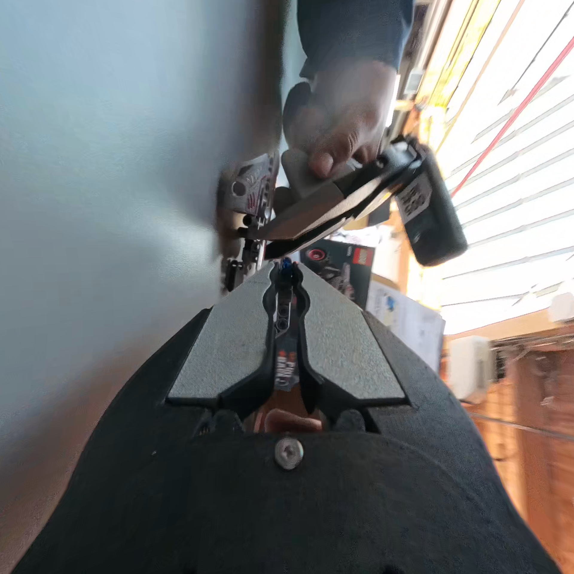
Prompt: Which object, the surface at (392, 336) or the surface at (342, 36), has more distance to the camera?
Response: surface at (342, 36)

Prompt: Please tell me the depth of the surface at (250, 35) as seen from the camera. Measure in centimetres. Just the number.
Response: 14.3

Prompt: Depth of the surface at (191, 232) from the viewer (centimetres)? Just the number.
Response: 12.1

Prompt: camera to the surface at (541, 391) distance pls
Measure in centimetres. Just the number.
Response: 276.0

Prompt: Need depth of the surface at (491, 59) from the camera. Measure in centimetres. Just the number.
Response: 412.1

